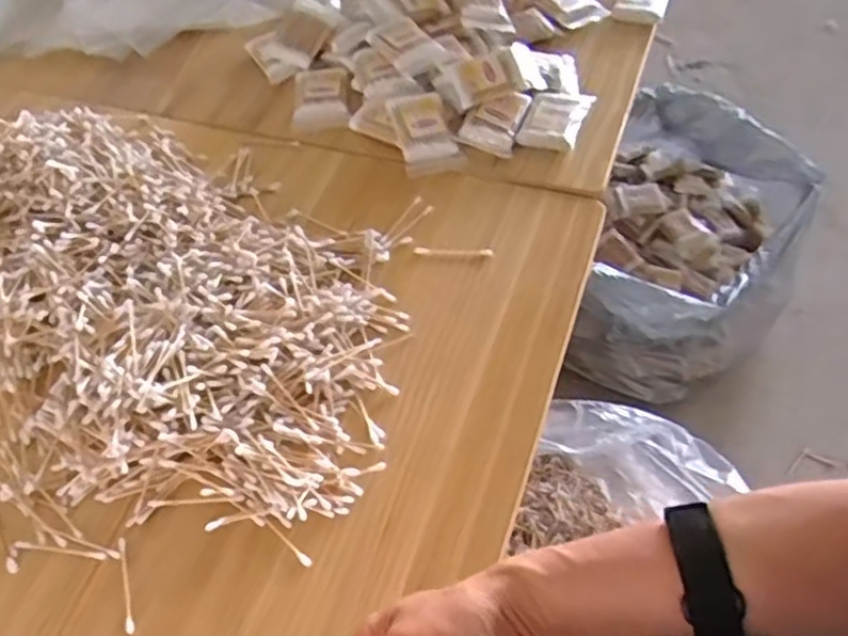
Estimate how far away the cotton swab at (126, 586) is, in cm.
57.6
